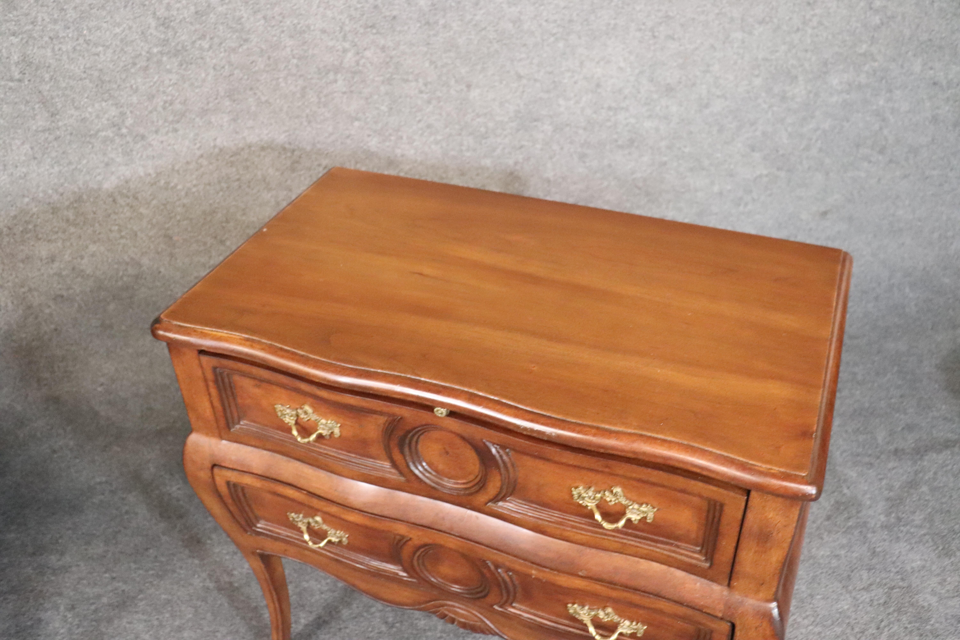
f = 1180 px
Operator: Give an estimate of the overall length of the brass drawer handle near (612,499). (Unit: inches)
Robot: 4.1
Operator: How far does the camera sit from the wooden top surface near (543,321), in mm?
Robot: 1502
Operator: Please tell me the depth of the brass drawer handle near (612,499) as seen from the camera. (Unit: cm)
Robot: 141.1
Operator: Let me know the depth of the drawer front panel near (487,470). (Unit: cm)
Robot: 146.0
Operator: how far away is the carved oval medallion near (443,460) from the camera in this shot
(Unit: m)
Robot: 1.481
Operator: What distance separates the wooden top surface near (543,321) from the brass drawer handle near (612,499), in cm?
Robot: 24.3
